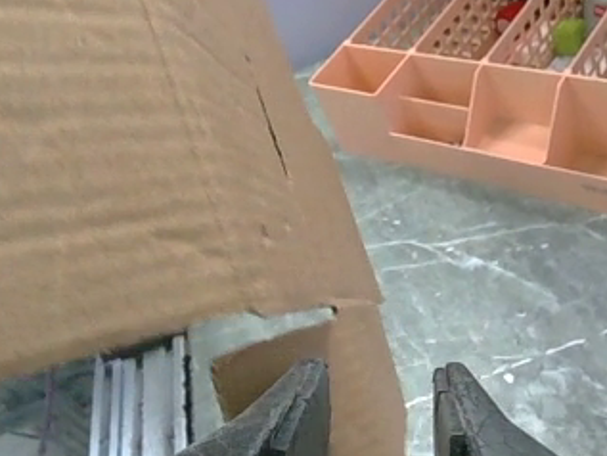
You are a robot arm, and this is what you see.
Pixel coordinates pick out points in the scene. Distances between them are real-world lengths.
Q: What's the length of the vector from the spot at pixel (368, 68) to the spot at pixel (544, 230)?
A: about 25.0cm
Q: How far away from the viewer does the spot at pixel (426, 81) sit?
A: about 72.0cm
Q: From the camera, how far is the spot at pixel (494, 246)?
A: about 63.3cm
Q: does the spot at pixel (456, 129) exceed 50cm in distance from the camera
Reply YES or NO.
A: YES
